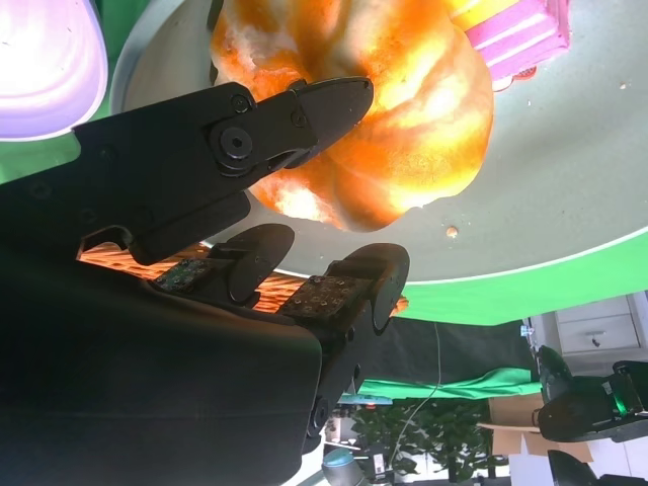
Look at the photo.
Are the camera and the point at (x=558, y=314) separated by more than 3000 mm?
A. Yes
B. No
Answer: B. No
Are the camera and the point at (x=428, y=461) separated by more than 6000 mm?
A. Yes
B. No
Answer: B. No
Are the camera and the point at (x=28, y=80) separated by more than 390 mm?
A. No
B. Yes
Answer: A. No
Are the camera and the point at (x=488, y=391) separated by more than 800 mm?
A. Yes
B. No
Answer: A. Yes
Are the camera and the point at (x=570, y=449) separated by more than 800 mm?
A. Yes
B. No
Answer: A. Yes
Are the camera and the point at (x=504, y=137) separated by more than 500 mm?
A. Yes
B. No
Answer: B. No
